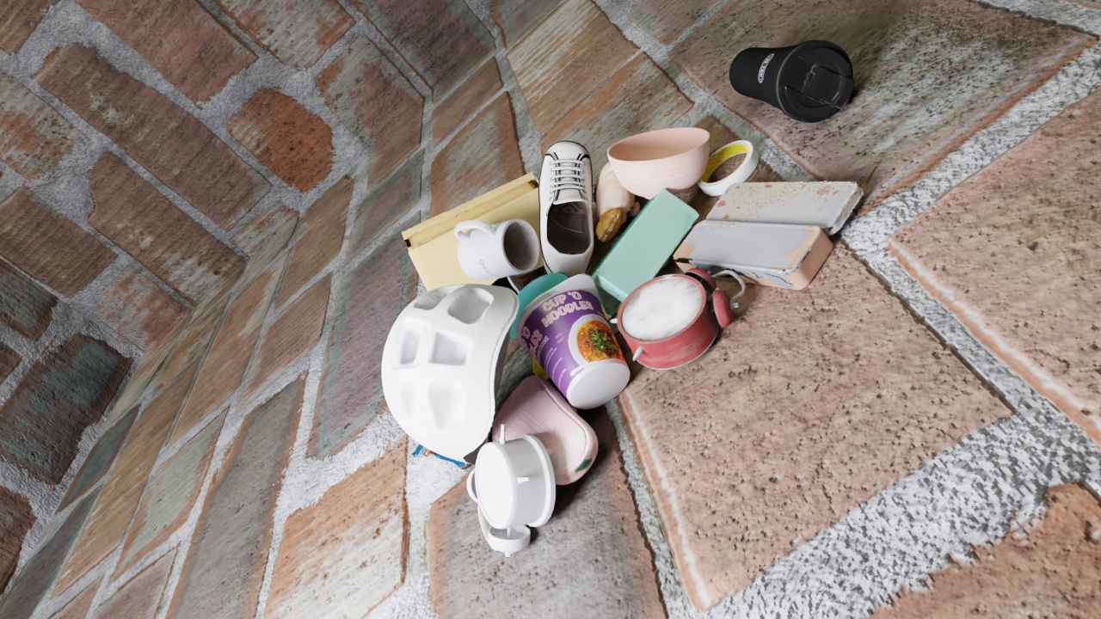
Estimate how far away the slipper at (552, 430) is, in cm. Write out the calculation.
Edges: (506, 400), (593, 462)
Physical size across the line of sight ~ 13.3 cm
Apparent size = sqrt((593 - 506)**2 + (462 - 400)**2) = 107 px
Focal length ~ 790 px
Distance = focal length * physical size / apparent size = 790 * 13.3 / 107 = 98.2 cm
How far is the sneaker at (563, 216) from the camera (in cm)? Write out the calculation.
Edges: (565, 140), (567, 275)
Physical size across the line of sight ~ 20.9 cm
Apparent size = sqrt((567 - 565)**2 + (275 - 140)**2) = 135 px
Distance = focal length * physical size / apparent size = 790 * 20.9 / 135 = 122.3 cm
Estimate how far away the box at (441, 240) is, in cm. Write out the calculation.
Edges: (412, 262), (538, 204)
Physical size across the line of sight ~ 23.6 cm
Apparent size = sqrt((538 - 412)**2 + (262 - 204)**2) = 139 px
Distance = focal length * physical size / apparent size = 790 * 23.6 / 139 = 134.1 cm
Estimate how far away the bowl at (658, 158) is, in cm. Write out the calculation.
Edges: (612, 170), (710, 151)
Physical size across the line of sight ~ 14.4 cm
Apparent size = sqrt((710 - 612)**2 + (170 - 151)**2) = 100 px
Distance = focal length * physical size / apparent size = 790 * 14.4 / 100 = 113.8 cm
